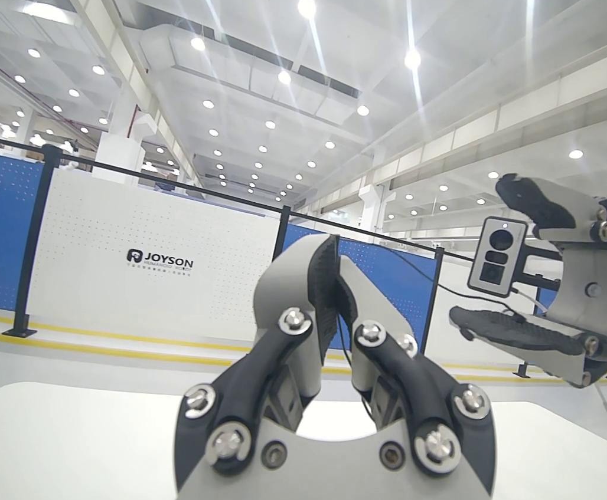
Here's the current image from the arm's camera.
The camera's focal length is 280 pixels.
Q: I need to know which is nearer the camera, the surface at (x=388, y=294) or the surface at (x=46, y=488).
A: the surface at (x=46, y=488)
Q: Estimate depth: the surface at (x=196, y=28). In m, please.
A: 4.25m
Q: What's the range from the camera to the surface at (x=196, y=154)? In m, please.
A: 7.45m
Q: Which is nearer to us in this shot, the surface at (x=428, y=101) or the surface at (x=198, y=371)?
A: the surface at (x=198, y=371)
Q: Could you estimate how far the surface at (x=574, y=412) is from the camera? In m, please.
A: 1.96m
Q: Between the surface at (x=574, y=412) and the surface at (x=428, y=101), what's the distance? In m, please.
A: 4.77m
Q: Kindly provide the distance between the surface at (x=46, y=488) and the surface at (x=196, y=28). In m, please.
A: 5.49m
